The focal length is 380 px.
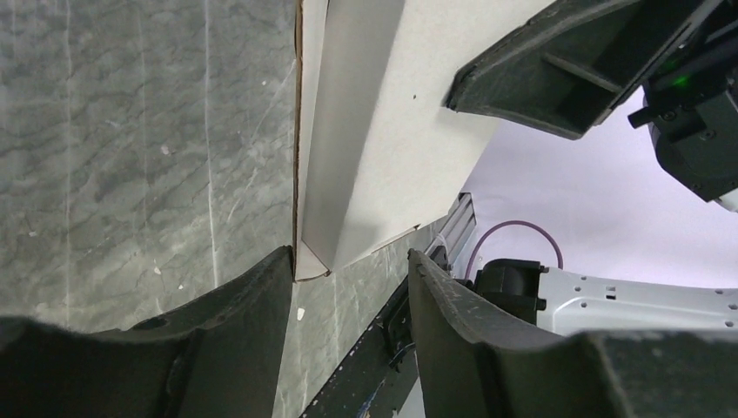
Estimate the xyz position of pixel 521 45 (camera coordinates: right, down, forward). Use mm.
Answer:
(46, -50, 113)

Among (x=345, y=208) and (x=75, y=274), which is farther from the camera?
(x=75, y=274)

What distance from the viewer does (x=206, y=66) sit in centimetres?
24.0

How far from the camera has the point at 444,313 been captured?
0.288 ft

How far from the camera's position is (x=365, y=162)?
115mm

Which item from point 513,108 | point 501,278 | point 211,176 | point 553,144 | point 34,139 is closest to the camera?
point 513,108

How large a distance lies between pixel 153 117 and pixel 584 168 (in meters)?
0.616

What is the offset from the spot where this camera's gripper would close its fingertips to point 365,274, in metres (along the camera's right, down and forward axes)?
(0.003, 0.048, 0.241)

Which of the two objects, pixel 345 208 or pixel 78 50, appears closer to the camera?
pixel 345 208

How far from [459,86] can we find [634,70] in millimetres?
81

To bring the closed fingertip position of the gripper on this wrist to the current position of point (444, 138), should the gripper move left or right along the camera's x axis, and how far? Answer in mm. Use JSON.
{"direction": "right", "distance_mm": 34}

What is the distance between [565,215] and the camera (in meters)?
0.650

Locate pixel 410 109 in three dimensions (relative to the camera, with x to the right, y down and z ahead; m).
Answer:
(0.012, -0.030, 0.111)

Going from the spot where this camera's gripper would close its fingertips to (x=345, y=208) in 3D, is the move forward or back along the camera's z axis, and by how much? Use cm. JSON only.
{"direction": "back", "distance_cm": 2.5}

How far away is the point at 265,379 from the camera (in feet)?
0.364

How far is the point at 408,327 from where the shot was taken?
1.443 ft

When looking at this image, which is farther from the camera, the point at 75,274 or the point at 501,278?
the point at 501,278

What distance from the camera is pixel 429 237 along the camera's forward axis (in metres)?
0.543

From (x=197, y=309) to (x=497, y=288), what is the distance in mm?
376

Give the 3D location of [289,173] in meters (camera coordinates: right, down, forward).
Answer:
(-0.063, -0.030, 0.302)

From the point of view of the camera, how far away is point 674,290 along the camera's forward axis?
1.172 ft

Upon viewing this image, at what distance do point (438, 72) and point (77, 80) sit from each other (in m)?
0.177

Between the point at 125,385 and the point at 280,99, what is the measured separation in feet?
0.893

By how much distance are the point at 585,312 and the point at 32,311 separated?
417mm

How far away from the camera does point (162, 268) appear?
0.210 m

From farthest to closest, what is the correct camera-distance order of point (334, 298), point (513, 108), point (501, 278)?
point (501, 278), point (334, 298), point (513, 108)

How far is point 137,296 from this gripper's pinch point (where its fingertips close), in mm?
129
